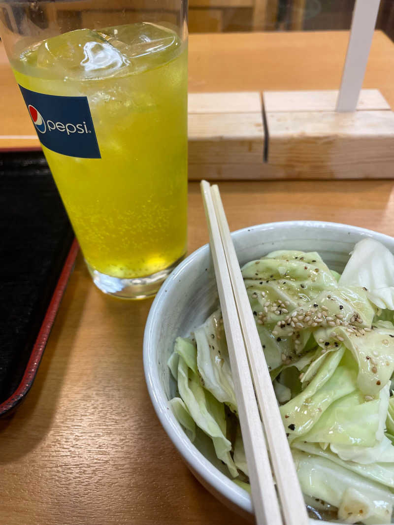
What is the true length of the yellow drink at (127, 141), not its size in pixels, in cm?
Approximately 10.3 cm.
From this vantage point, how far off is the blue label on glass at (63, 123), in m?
Approximately 0.204 m.
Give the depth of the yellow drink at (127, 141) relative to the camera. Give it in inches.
Approximately 8.4 in.
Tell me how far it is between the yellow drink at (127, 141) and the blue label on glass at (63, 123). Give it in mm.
Approximately 26 mm.
